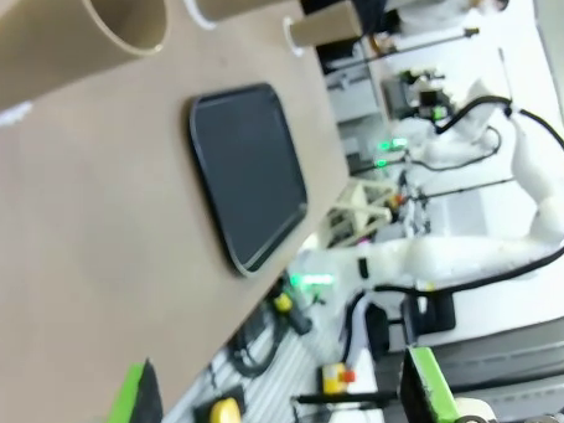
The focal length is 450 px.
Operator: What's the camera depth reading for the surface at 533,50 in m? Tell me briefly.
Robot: The depth is 3.33 meters.
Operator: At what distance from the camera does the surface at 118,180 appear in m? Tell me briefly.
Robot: Approximately 0.44 meters.
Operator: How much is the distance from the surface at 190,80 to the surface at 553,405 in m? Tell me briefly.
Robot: The distance is about 3.92 meters.
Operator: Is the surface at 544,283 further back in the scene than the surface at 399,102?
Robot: yes
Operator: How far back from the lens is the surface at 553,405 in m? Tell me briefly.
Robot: 3.07 meters from the camera.
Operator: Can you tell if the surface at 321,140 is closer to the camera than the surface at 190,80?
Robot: no
